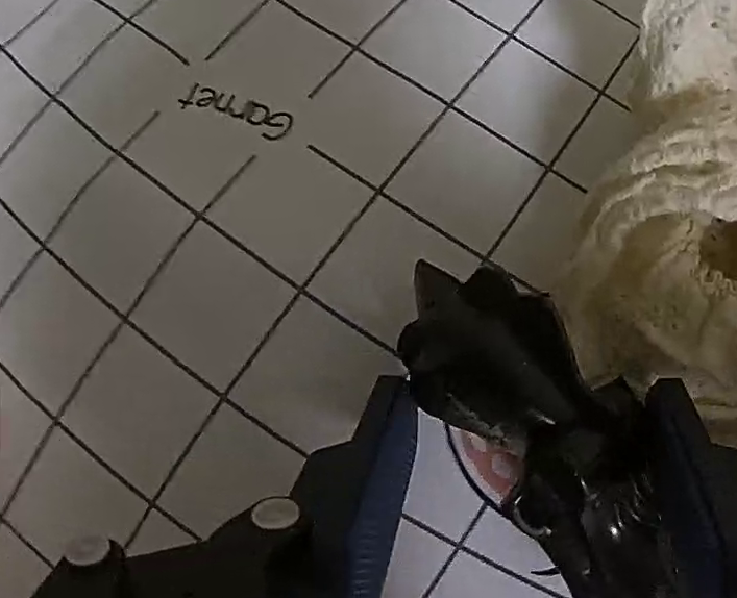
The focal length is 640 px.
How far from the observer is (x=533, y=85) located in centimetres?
15.6

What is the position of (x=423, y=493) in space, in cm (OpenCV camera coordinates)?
(1.0, 4.1, 13.2)

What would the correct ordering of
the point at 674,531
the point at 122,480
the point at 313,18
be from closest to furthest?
1. the point at 674,531
2. the point at 122,480
3. the point at 313,18

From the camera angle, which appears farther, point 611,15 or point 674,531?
point 611,15

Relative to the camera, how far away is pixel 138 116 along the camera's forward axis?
0.152 meters

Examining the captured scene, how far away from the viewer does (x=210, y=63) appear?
0.156m

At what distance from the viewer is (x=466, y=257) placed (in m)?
0.144

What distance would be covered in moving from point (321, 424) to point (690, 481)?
78 mm

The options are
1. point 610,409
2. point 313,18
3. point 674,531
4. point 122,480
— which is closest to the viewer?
point 674,531

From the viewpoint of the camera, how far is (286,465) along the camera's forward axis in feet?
0.436

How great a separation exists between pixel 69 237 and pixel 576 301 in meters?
0.118

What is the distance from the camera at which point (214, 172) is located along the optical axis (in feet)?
0.486

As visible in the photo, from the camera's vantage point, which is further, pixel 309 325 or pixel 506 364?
pixel 309 325

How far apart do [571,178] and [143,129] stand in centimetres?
10.8

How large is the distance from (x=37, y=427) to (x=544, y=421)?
112 mm

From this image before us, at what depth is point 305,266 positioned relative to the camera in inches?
5.63

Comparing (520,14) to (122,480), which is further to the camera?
(520,14)

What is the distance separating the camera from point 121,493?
0.131m

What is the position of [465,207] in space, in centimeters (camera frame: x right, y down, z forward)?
(2.2, -2.1, 14.7)

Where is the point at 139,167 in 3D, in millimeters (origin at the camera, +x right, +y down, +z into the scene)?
(-57, -30, 148)

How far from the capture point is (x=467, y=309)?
0.115m

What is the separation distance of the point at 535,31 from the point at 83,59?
0.126 meters
